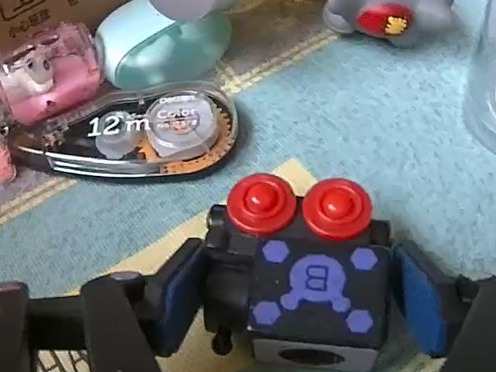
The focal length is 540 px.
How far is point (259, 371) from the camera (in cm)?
14.2
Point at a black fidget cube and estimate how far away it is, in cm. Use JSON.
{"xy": [308, 289], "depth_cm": 12.7}
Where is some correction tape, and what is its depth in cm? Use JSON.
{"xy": [143, 138], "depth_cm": 18.5}
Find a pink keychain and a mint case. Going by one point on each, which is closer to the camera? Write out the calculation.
Pink keychain: at (34, 80), depth ≈ 18.3 cm
Mint case: at (157, 44), depth ≈ 20.3 cm
Compare the depths: 18.3 < 20.3
Closer: pink keychain
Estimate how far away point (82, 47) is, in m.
0.191
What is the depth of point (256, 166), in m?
0.191
